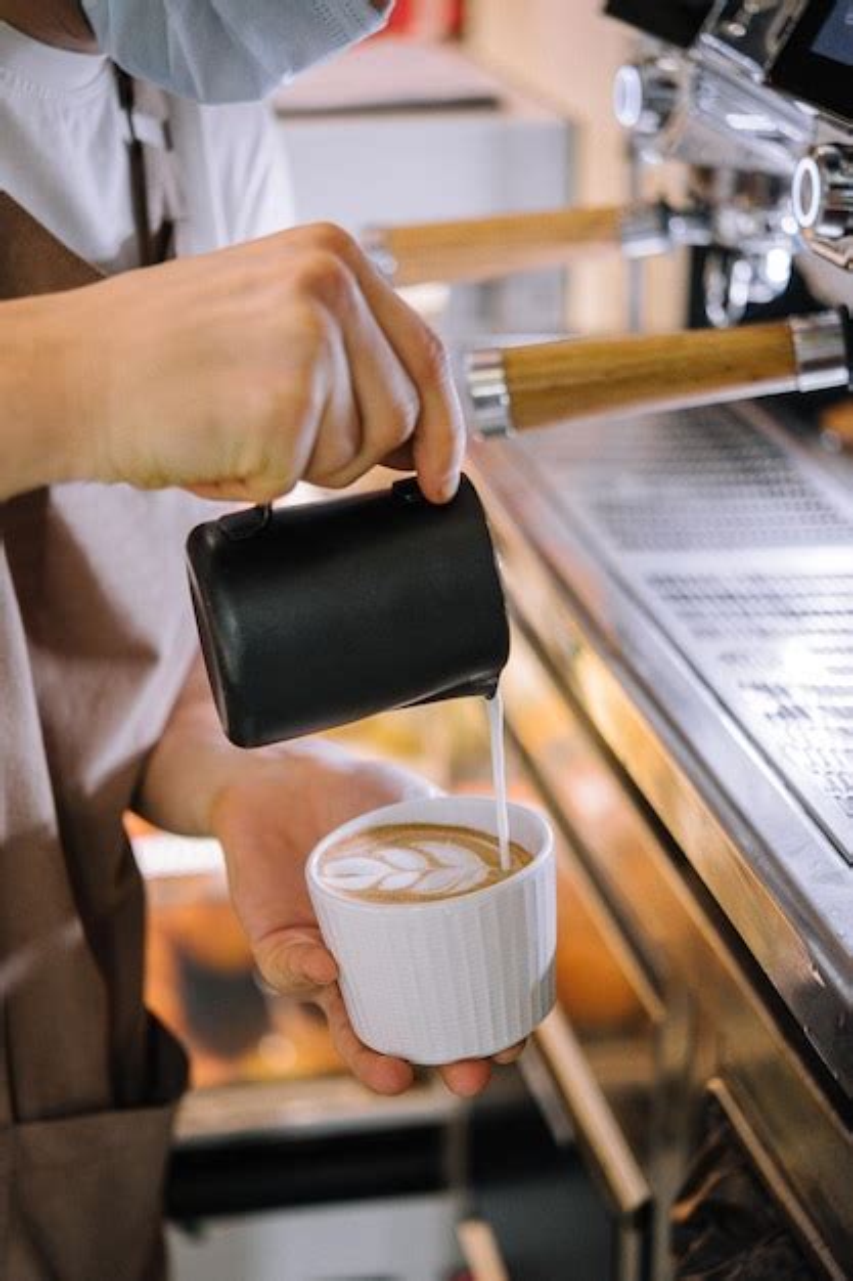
- the black milk pitcher how wide
In inches, please.
= 3.6
- If you measured the wooden portafilter handle near (526, 240) with a tape, what would you get along its longest side, in inches?
= 5.9
- Order the black milk pitcher and the wooden portafilter handle near (526, 240) by distance to the camera: which is closest?
= black milk pitcher
- How wide does the hand have to open to take the white ceramic cup, in inches?
= 3.5
- Estimate the real-world distance between the wooden portafilter handle near (526, 240) and the black milk pitcher near (346, 608). In inches, please.
= 16.5
